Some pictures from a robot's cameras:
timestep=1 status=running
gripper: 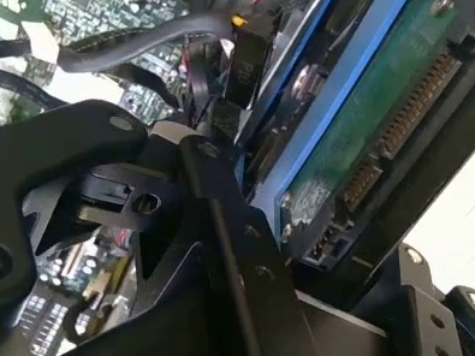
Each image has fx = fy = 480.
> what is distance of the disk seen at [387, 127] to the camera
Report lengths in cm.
Somewhere near 10.4 cm.
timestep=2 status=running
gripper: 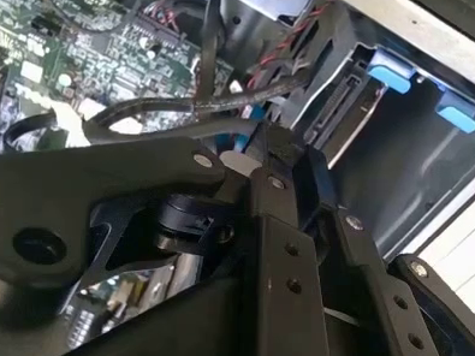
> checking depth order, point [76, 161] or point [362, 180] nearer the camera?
Point [76, 161], by the look of it.
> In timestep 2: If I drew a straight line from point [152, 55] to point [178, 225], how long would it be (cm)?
I get 22.5 cm.
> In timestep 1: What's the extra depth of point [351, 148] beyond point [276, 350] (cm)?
Around 4.7 cm deeper.
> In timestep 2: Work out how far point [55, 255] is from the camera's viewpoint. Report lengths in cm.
It's roughly 7.3 cm from the lens.
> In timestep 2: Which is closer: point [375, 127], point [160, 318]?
Point [160, 318], I think.
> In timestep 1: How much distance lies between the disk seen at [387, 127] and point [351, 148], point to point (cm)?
Estimated: 1.3 cm.
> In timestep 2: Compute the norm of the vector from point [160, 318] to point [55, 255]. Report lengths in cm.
About 1.8 cm apart.
